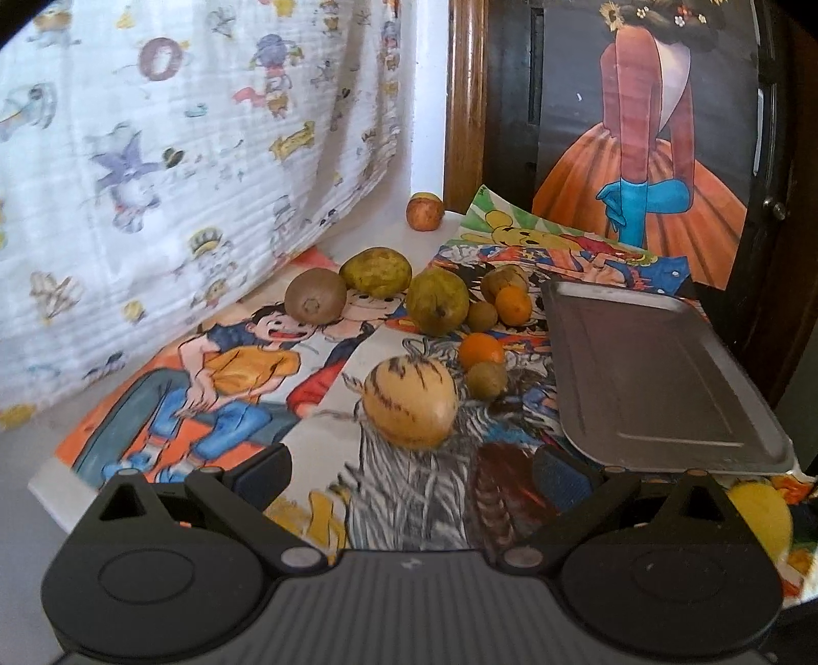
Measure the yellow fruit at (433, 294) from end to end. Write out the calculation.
Real size ≈ 5.3 cm
Opposite edges: (417, 275), (459, 326)
Size in the image = √((459 − 417)² + (326 − 275)²) = 66 px
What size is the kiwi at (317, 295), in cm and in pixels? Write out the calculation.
Real size ≈ 5.4 cm
Opposite edges: (285, 291), (346, 300)
Size in the image = √((346 − 285)² + (300 − 291)²) = 62 px
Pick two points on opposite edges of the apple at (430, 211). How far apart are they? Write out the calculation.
Real size ≈ 6.5 cm
Opposite edges: (406, 211), (444, 211)
Size in the image = 444 − 406 = 38 px
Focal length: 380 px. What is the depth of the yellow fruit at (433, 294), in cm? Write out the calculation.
Distance from the camera = focal length × real size / size in the image = 380 × 5.3 / 66 = 30.5 cm
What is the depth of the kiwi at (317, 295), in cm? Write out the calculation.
Distance from the camera = focal length × real size / size in the image = 380 × 5.4 / 62 = 33.1 cm
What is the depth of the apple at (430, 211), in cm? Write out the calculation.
Distance from the camera = focal length × real size / size in the image = 380 × 6.5 / 38 = 65.0 cm
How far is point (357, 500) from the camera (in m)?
0.17
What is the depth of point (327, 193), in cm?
41.9
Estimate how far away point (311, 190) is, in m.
0.37
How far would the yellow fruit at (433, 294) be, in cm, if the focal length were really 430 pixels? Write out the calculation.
Distance from the camera = focal length × real size / size in the image = 430 × 5.3 / 66 = 34.5 cm
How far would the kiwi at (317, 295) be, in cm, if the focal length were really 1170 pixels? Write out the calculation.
Distance from the camera = focal length × real size / size in the image = 1170 × 5.4 / 62 = 101.9 cm
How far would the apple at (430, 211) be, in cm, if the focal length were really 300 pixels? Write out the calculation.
Distance from the camera = focal length × real size / size in the image = 300 × 6.5 / 38 = 51.3 cm
